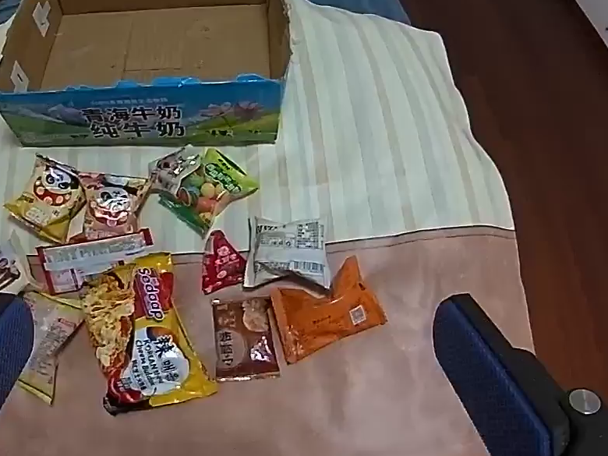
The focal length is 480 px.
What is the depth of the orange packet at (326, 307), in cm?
48.0
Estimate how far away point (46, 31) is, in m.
0.64
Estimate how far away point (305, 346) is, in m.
0.44
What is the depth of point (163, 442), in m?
0.40
